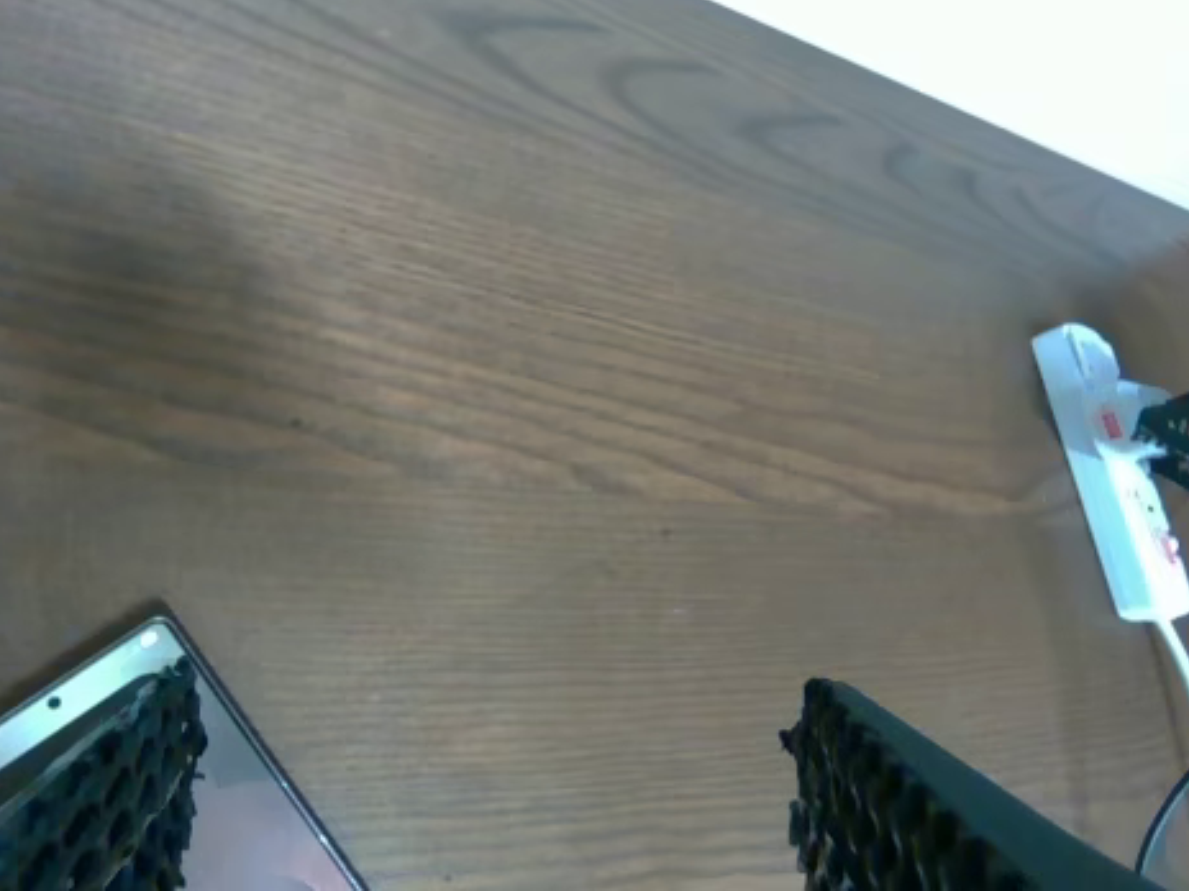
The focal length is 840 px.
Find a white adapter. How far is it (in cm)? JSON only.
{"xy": [1100, 403], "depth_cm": 55.2}
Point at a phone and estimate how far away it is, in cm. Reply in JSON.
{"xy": [262, 843], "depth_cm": 26.4}
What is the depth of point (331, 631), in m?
0.297
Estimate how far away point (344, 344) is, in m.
0.339
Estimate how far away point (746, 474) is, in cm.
42.2
